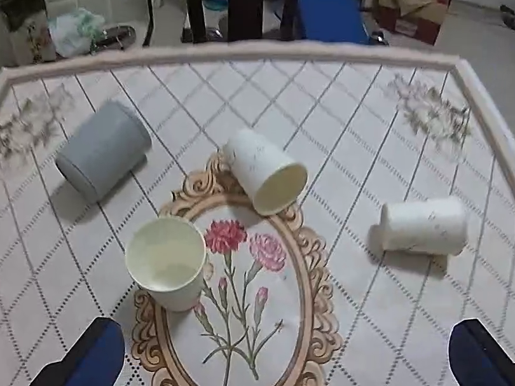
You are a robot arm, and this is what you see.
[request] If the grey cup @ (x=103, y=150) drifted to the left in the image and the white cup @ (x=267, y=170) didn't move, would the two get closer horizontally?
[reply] no
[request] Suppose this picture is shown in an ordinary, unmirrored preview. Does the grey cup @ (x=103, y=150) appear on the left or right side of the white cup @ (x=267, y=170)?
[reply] left
